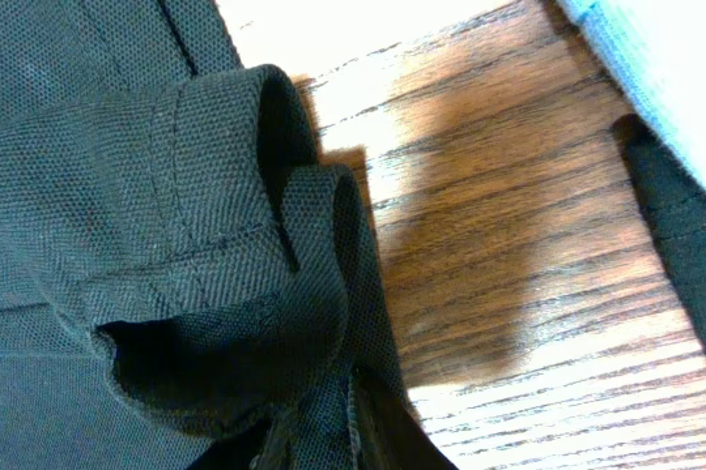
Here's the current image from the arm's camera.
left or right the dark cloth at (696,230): Right
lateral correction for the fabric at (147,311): Left
